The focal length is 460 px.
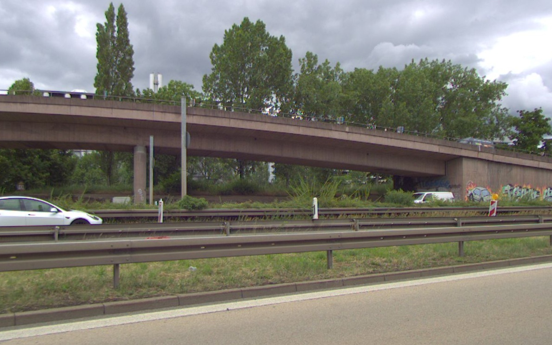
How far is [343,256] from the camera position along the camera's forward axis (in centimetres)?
965

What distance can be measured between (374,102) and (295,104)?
34.9ft

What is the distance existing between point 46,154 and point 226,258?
151 ft

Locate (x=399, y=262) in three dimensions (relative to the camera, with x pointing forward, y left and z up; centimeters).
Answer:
(936, -242, -171)

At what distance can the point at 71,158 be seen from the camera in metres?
50.3

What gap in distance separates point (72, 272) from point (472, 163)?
4739 centimetres

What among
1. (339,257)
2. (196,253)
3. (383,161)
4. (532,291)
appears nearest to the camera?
(196,253)

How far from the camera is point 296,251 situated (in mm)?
9761

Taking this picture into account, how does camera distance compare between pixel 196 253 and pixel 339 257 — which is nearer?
pixel 196 253

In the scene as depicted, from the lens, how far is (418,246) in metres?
11.4

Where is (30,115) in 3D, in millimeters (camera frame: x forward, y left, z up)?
(33519, 18832, 4227)

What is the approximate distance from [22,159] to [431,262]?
48.1m

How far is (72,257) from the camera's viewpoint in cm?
560

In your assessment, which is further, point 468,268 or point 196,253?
point 468,268

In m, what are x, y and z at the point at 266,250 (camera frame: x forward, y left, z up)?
(7.50, 0.17, -1.24)

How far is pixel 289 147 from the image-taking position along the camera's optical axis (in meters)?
40.7

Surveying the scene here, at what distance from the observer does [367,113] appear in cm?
6514

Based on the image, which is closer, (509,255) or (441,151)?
(509,255)

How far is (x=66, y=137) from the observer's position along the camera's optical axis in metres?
34.5

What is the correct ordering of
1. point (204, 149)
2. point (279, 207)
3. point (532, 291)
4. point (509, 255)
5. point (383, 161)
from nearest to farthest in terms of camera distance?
1. point (532, 291)
2. point (509, 255)
3. point (279, 207)
4. point (204, 149)
5. point (383, 161)

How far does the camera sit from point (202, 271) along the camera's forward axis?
7387 millimetres

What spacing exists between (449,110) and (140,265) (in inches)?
2706

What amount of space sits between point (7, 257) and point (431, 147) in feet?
143
